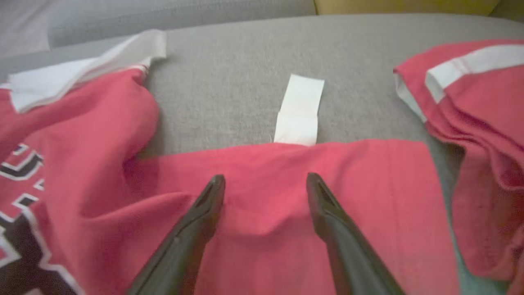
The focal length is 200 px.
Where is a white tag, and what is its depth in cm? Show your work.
Pixel: (299, 110)
Edge pixels: (280, 107), (317, 112)
Apparent size = √((317 − 280)² + (112 − 107)²) = 37 px
Real size ≈ 2.6 cm
Depth = focal length × real size / apparent size = 200 × 2.6 / 37 = 14.1 cm
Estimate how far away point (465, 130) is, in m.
0.099
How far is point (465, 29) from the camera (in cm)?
22.8
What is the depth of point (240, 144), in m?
0.131
